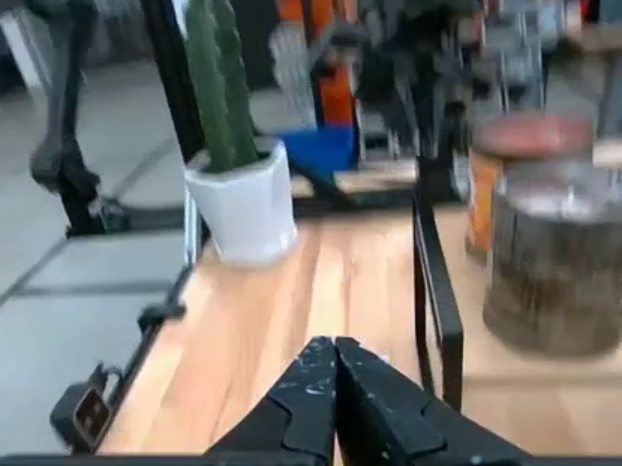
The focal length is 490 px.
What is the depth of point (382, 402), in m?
0.07
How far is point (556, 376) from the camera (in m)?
0.26
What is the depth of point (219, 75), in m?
0.59
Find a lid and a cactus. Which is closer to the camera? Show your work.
Lid: at (528, 135), depth ≈ 34.9 cm
Cactus: at (215, 60), depth ≈ 57.8 cm
Depths: 34.9 < 57.8
Closer to the camera: lid
